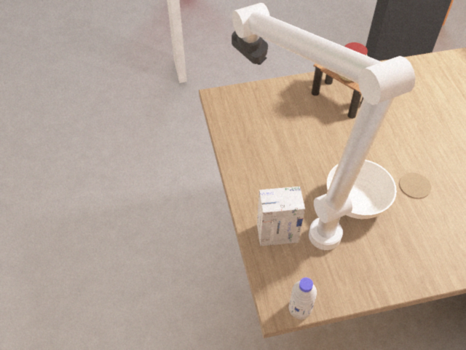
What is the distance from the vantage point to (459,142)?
63.58 inches

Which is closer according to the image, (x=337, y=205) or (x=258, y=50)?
(x=337, y=205)

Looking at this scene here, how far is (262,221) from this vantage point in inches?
51.39

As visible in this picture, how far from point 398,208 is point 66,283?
131.3cm

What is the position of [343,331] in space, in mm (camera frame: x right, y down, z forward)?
(407, 576, 1987)

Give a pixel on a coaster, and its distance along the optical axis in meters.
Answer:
(415, 185), 1.515 meters

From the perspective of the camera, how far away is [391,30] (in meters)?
2.462

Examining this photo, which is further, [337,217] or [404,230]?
[404,230]

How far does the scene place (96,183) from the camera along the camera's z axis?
239.2 cm

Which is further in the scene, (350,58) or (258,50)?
(258,50)

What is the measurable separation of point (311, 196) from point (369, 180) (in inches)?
6.66

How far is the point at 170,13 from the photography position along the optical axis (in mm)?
2549

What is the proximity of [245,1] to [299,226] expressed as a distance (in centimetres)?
217.7

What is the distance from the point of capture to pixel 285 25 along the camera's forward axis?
1.137 metres

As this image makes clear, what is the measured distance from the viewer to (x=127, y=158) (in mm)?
2477

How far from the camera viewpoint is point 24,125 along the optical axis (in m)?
2.601

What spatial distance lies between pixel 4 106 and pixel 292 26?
199.6 centimetres

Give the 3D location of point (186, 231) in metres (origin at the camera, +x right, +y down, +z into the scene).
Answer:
(-0.193, 0.235, 2.244)

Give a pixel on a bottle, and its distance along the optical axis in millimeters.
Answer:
(302, 298), 1206 millimeters
